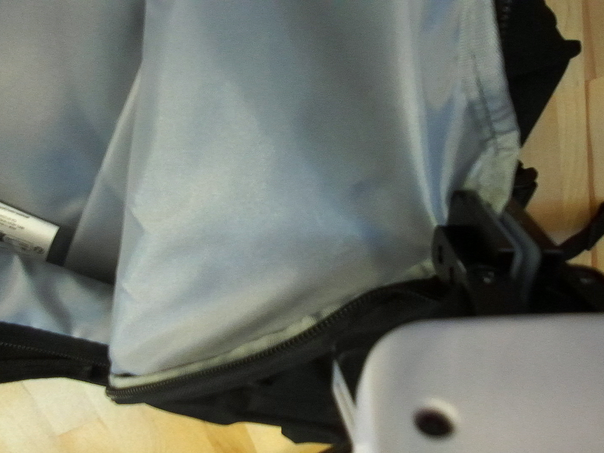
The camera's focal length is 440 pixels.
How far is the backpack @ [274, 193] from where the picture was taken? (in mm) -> Roughly 143 millimeters
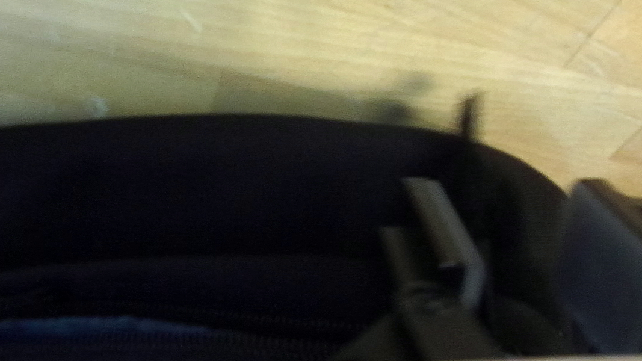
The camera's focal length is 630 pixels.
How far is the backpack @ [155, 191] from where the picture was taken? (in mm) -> Roughly 185 millimeters
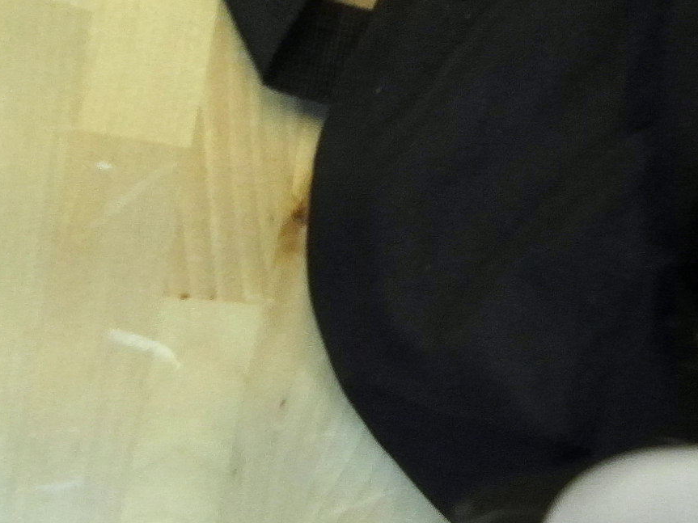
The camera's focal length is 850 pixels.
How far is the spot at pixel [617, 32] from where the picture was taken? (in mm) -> Roughly 188 millimeters
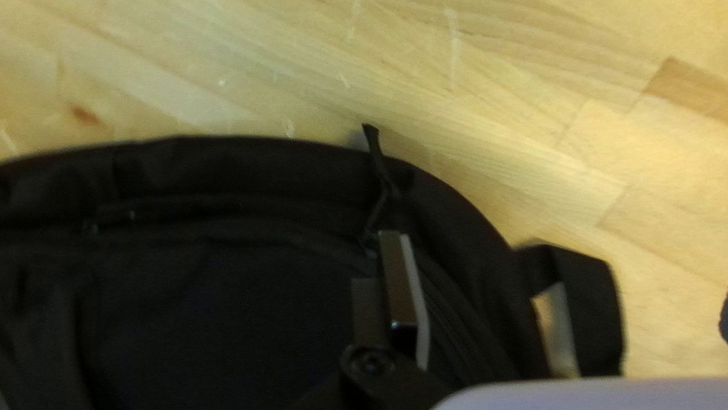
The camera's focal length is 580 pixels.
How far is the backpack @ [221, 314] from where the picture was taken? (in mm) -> Roughly 320 millimeters
